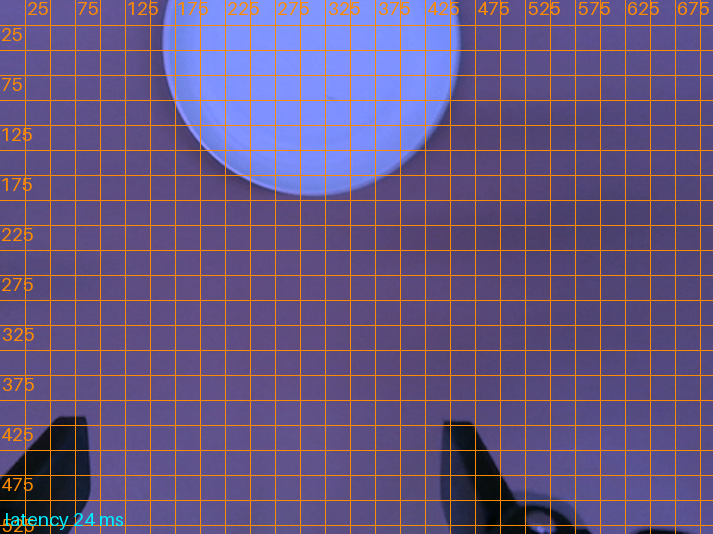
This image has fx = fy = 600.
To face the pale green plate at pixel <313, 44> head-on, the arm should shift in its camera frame up.
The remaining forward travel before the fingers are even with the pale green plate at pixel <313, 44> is thirty-four centimetres.
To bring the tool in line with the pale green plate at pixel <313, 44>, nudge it right.
